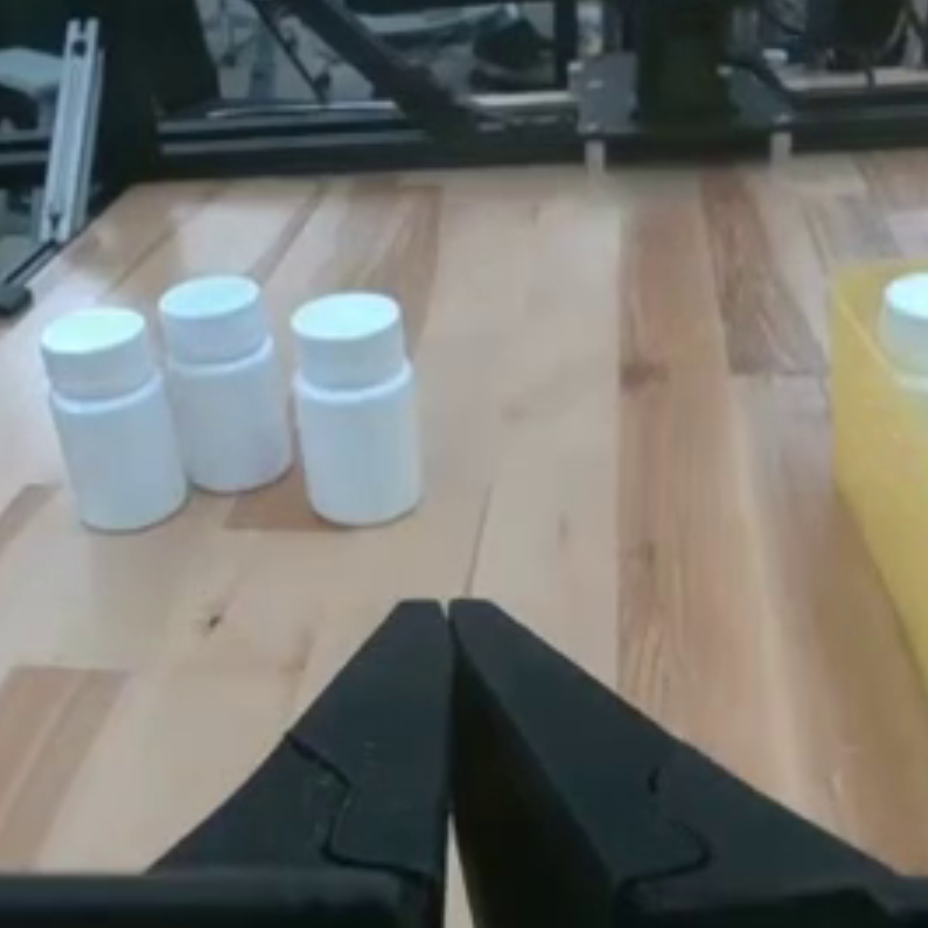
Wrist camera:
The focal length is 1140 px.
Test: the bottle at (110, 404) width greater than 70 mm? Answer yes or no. No
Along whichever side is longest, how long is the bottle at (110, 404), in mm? It comes to about 77 mm.
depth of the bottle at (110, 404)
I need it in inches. The depth is 14.8 in.
